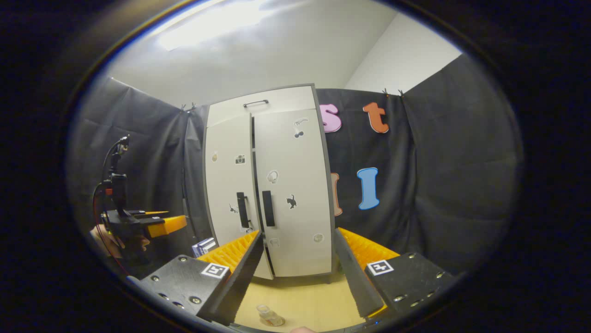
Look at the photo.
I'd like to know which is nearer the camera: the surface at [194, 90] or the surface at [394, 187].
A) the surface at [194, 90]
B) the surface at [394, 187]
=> B
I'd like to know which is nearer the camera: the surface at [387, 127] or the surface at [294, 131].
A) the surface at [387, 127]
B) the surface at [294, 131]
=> B
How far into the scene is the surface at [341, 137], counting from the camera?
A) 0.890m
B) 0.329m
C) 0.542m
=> A
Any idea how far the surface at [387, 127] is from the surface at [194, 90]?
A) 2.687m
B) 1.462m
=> A
